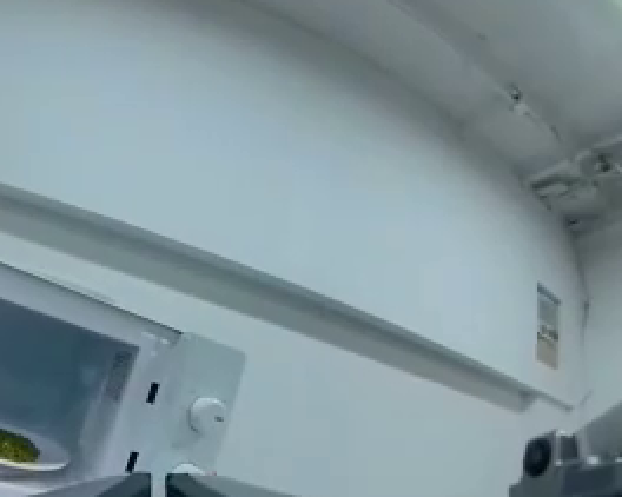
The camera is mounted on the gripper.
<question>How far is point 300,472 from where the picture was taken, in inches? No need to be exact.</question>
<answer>Approx. 58 in</answer>
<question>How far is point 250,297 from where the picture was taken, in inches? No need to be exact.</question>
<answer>Approx. 62 in</answer>
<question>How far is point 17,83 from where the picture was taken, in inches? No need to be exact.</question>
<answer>Approx. 46 in</answer>
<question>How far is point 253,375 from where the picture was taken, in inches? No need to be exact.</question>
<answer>Approx. 58 in</answer>
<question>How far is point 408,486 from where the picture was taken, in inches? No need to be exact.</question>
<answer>Approx. 71 in</answer>
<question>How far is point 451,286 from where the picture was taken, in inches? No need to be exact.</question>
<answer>Approx. 85 in</answer>
